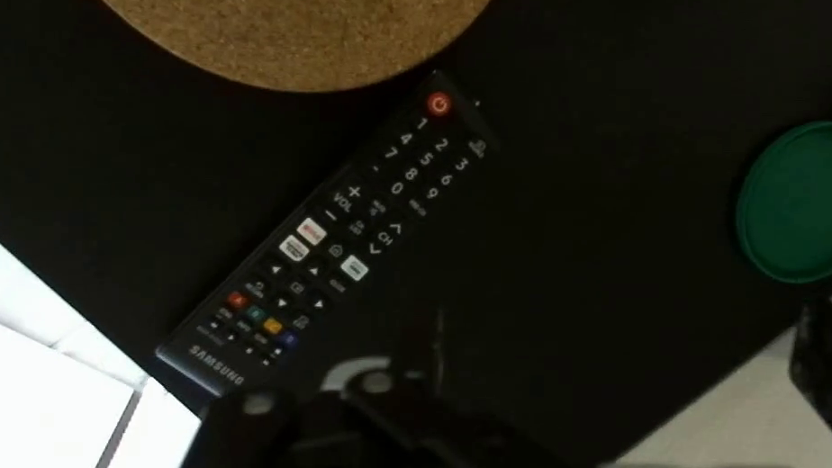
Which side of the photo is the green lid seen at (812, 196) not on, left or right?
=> left
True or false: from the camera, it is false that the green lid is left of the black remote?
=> true
